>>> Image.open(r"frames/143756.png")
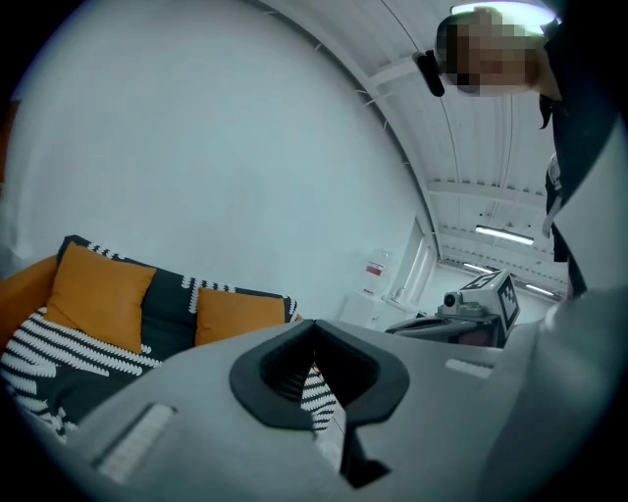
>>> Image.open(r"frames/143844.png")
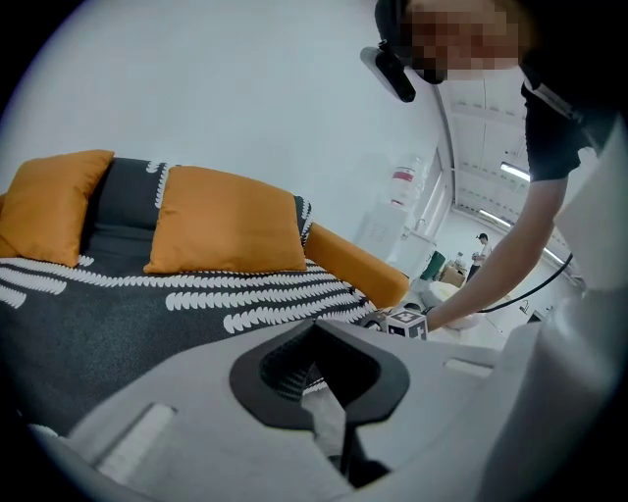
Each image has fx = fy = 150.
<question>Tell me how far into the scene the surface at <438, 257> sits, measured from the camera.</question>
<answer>roughly 280 centimeters</answer>
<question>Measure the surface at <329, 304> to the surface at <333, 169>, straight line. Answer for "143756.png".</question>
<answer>roughly 129 centimeters</answer>
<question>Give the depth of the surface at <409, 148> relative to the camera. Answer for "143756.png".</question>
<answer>roughly 164 centimeters</answer>
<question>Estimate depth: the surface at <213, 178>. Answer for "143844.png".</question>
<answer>roughly 42 centimeters</answer>
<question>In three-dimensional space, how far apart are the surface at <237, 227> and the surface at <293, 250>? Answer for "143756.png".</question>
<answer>roughly 43 centimeters</answer>
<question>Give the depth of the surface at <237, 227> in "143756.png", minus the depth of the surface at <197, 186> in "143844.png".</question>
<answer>44 centimeters</answer>
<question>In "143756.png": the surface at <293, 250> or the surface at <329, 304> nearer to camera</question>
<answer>the surface at <293, 250></answer>
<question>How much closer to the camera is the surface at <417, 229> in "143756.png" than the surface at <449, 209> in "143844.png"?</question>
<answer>94 centimeters</answer>
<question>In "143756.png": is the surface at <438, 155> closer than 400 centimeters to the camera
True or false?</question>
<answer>true</answer>
